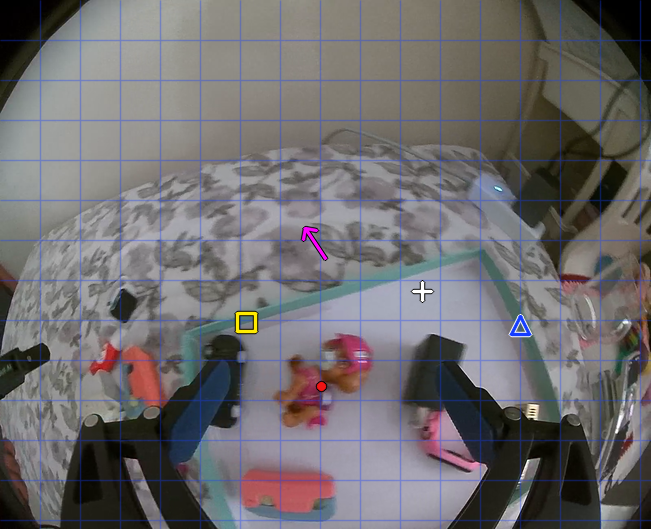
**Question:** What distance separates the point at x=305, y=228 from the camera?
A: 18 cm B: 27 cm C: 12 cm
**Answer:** B

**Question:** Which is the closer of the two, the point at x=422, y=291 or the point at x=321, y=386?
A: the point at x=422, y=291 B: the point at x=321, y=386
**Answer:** B

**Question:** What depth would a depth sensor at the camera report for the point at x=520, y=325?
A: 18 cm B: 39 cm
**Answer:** A

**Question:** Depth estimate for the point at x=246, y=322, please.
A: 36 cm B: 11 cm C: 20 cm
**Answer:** C

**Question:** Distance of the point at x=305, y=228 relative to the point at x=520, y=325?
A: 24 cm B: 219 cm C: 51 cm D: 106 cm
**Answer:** A

